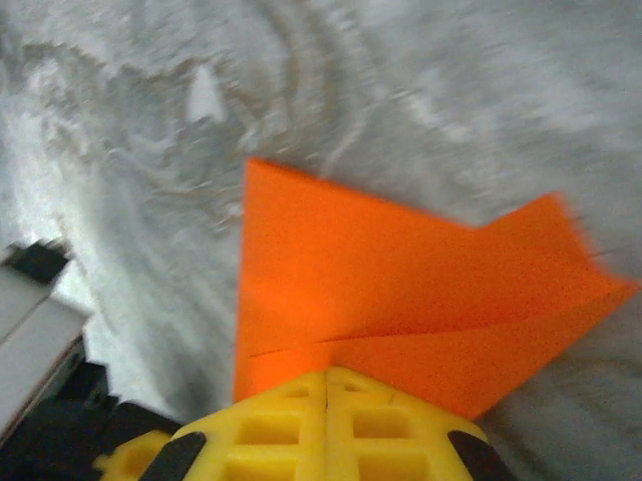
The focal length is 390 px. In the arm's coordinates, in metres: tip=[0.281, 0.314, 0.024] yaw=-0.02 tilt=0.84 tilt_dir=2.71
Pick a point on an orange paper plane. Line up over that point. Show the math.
Orange paper plane: pixel (448, 311)
Going straight down, the gripper lands at: (343, 380)
Error right in the picture ≈ 0.029 m
Error up in the picture ≈ 0.026 m
Picture right, in the arm's axes = (cos(yaw), sin(yaw)) = (cos(-0.02), sin(-0.02)) = (1.000, -0.020)
Picture up, in the arm's axes = (-sin(yaw), cos(yaw)) = (0.020, 1.000)
Move = error right · picture right + error up · picture up = 0.029 · (1.000, -0.020) + 0.026 · (0.020, 1.000) = (0.030, 0.025) m
Goal = tip + move = (0.281, 0.314) + (0.030, 0.025) = (0.311, 0.339) m
Distance to move = √(0.030² + 0.025²) = 0.039 m
Lined up before moving (within 0.02 m)? 0.039 ≥ 0.02, so no
